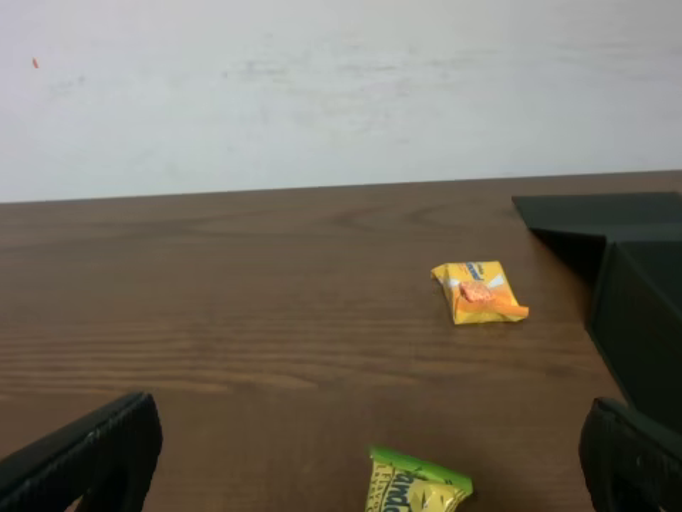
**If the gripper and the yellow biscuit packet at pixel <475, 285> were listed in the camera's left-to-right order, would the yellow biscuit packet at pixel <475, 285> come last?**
yes

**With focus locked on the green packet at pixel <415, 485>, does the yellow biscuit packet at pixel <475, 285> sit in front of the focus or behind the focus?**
behind the focus

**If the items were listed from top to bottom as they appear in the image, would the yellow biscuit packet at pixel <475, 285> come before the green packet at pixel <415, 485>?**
yes

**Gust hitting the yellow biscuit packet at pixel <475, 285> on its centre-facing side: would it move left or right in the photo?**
right

